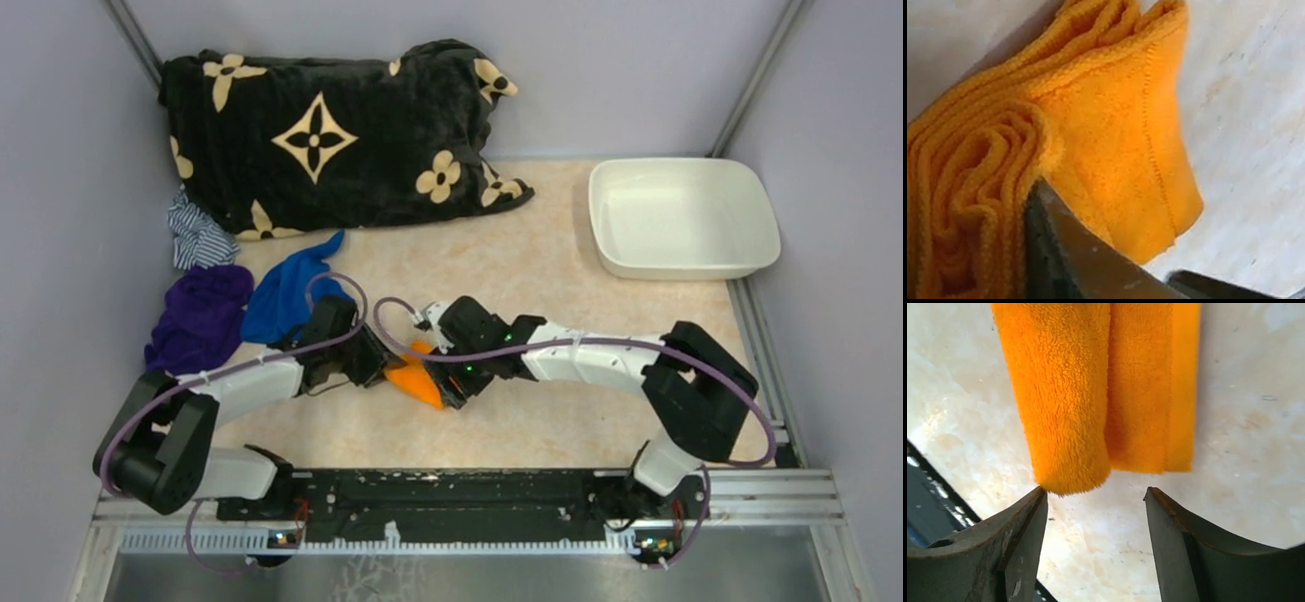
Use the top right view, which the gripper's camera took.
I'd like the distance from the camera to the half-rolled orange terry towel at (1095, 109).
About 167 mm.
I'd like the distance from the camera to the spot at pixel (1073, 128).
About 164 mm.
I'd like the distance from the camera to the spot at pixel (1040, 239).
About 110 mm.
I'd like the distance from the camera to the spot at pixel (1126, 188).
About 203 mm.
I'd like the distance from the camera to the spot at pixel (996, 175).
About 132 mm.
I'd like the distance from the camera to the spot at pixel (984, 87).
About 141 mm.
